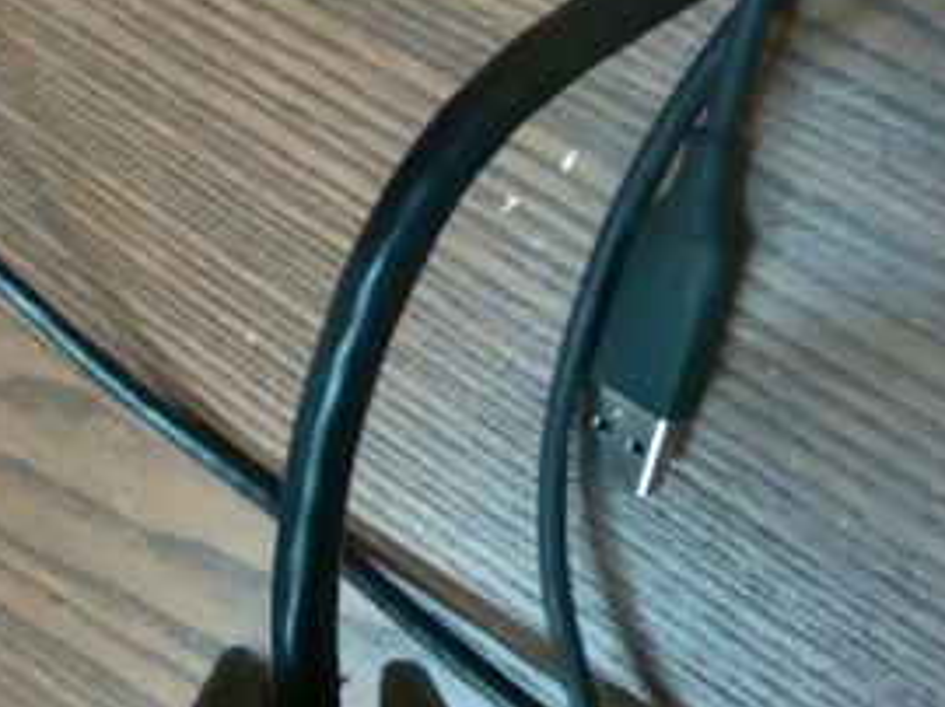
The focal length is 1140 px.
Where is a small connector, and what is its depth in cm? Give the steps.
Pixel: (663, 320)
Edge pixels: (616, 473), (727, 141)
Span in the image = √((727 − 616)² + (473 − 141)²) = 350 px
Real span ≈ 4.9 cm
Distance = focal length × real span / span in the image = 1140 × 4.9 / 350 = 16.0 cm
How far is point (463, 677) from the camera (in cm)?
17.8
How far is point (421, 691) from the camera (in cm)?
8.4
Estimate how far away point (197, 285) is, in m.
0.192
